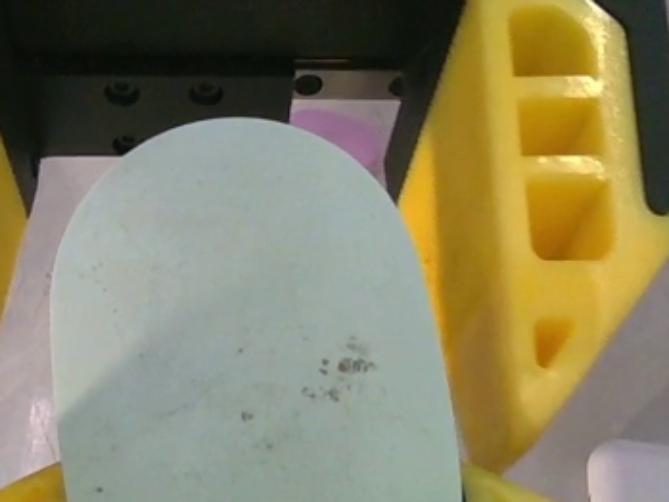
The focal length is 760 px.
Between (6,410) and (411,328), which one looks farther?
(6,410)

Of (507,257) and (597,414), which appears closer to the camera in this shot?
(507,257)

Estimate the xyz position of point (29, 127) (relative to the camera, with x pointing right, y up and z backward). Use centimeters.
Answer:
(-5.6, 2.3, -13.2)

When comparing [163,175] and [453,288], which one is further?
[453,288]

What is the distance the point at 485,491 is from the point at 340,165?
0.04 m

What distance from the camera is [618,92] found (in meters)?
0.10

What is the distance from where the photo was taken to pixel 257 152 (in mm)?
83

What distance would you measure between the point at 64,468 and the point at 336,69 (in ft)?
0.29

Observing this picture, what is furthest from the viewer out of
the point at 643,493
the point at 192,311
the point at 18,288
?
the point at 18,288

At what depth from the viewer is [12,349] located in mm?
373

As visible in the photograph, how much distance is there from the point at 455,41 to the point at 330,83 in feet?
0.12

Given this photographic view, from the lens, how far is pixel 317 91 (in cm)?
14.2

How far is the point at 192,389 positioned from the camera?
7.5 cm

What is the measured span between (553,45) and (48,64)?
0.275 ft

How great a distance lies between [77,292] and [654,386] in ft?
1.16

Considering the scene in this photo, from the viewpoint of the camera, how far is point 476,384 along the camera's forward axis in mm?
101

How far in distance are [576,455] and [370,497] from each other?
307 mm

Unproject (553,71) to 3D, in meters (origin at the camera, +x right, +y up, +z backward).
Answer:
(0.030, 0.025, -0.107)

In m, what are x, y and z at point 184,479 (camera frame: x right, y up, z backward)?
(-0.015, -0.022, -0.073)

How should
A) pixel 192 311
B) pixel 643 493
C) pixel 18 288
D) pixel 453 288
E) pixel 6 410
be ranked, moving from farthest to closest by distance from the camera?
1. pixel 18 288
2. pixel 6 410
3. pixel 643 493
4. pixel 453 288
5. pixel 192 311

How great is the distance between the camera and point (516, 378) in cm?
9.0

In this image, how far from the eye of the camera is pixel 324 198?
0.271 feet

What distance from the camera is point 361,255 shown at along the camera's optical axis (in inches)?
3.21
